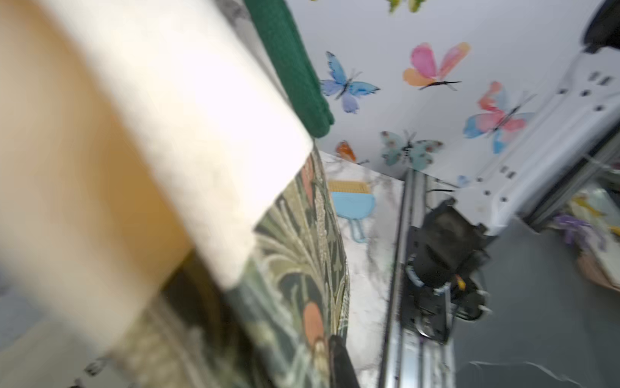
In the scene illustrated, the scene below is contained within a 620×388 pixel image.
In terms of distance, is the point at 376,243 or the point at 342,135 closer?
the point at 376,243

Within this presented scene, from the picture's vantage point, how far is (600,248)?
52.8 cm

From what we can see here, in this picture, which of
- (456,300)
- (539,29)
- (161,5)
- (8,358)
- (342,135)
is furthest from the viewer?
(342,135)

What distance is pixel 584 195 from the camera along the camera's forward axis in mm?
699

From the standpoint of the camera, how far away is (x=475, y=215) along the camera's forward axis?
30.3 cm

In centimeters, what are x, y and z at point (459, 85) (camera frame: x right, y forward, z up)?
(31.2, 54.1, 21.0)

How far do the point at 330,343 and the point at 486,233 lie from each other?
294 mm

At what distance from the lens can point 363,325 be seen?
0.366 metres

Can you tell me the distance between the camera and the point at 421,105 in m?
0.584

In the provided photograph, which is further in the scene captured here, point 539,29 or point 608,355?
point 539,29

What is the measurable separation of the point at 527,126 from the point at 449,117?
0.325m

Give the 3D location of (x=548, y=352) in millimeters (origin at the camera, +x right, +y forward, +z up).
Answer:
(367, 386, -228)

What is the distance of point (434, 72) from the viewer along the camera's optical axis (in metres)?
0.541

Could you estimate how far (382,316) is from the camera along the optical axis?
38.1 centimetres

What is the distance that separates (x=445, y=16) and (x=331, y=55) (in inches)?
8.97

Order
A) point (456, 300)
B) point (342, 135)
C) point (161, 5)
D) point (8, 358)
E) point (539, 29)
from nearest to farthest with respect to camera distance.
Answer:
point (161, 5), point (8, 358), point (456, 300), point (539, 29), point (342, 135)

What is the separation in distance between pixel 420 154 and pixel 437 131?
2.62 inches

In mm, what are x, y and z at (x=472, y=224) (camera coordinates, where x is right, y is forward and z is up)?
(194, 305, -35)

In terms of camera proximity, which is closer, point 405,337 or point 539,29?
point 405,337

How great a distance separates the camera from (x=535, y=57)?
480 mm

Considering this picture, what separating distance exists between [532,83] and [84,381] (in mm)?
805

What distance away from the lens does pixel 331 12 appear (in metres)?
0.540
